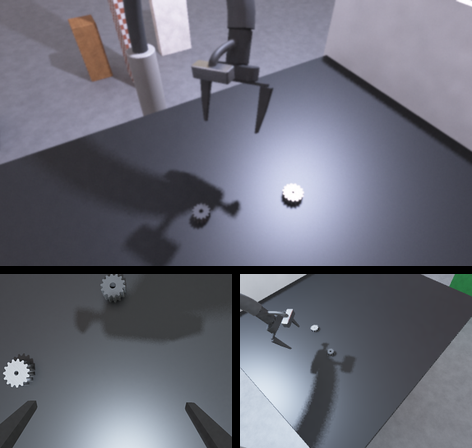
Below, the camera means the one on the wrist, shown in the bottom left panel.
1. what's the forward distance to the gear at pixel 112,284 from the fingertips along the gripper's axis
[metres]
0.15
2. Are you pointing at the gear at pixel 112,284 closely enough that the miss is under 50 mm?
No
